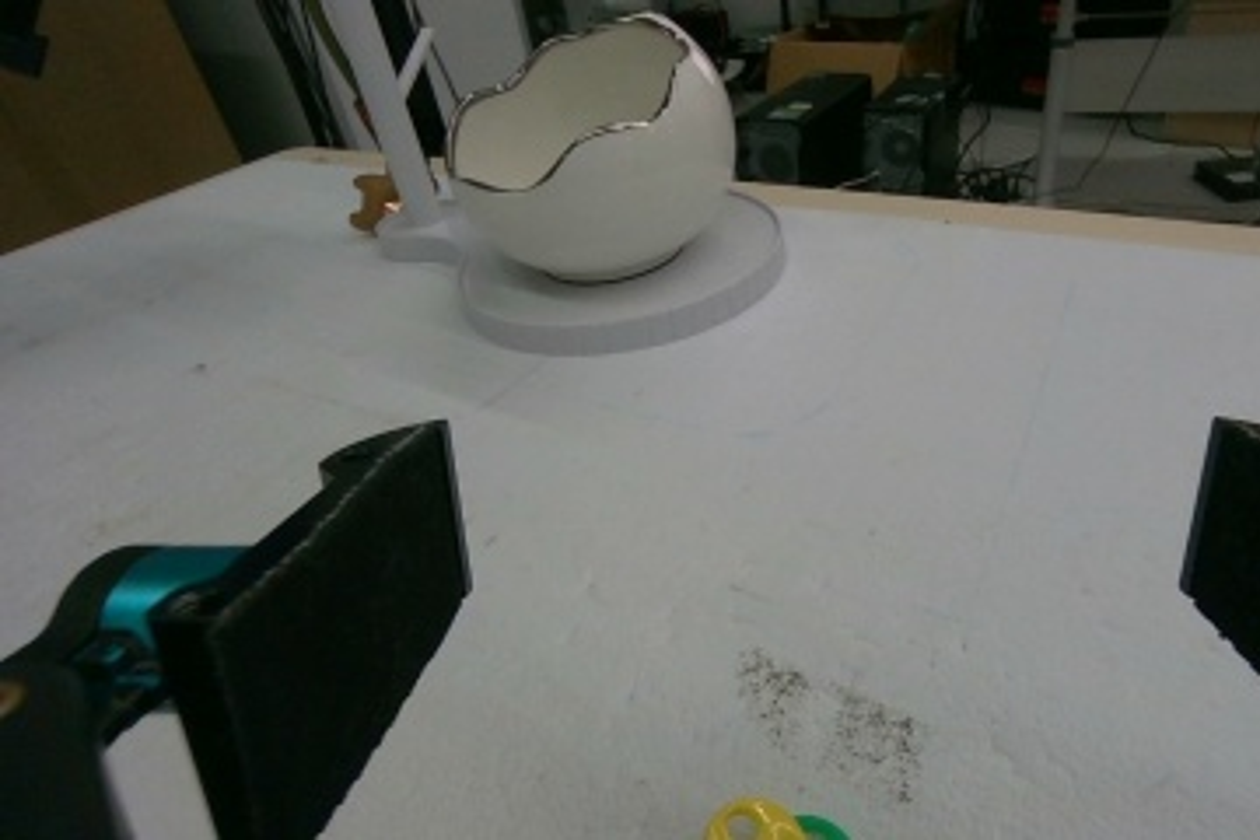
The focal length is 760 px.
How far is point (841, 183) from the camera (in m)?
1.795
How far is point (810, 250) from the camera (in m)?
0.399
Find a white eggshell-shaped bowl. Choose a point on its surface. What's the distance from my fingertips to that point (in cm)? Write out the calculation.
Where the fingertips would meet: at (801, 463), depth ≈ 11.2 cm
White eggshell-shaped bowl: at (596, 145), depth ≈ 29.6 cm
Ahead = object depth - fingertip depth = 29.6 - 11.2 = 18.4 cm
Right of the fingertips ≈ -6.5 cm
Down from the fingertips ≈ -11.3 cm
Straight-line distance = √(ahead² + right² + down²) = √(18.4² + (-6.5)² + (-11.3)²) = 22.5 cm
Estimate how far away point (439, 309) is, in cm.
38.8
